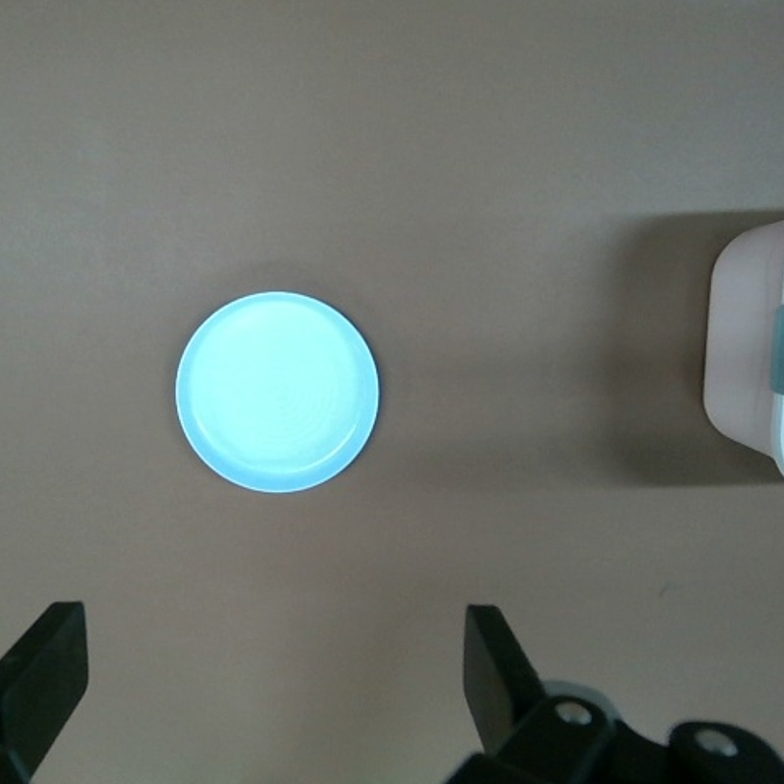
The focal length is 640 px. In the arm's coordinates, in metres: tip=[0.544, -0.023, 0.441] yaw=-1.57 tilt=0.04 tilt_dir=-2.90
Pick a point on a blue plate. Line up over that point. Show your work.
Blue plate: pixel (277, 392)
Where the gripper would land: (300, 407)
Offset right in the picture ≈ -0.021 m
Offset up in the picture ≈ 0.014 m
Picture right, in the arm's axes = (cos(yaw), sin(yaw)) = (cos(-1.57), sin(-1.57)) = (0.001, -1.000)
Picture up, in the arm's axes = (-sin(yaw), cos(yaw)) = (1.000, 0.001)
Move = offset right · picture right + offset up · picture up = -0.021 · (0.001, -1.000) + 0.014 · (1.000, 0.001) = (0.014, 0.021) m
Goal = tip + move = (0.544, -0.023) + (0.014, 0.021) = (0.558, -0.002) m
Distance to move = √(0.014² + 0.021²) = 0.025 m
Lined up before the move (within 0.02 m)? 0.025 ≥ 0.02, so no
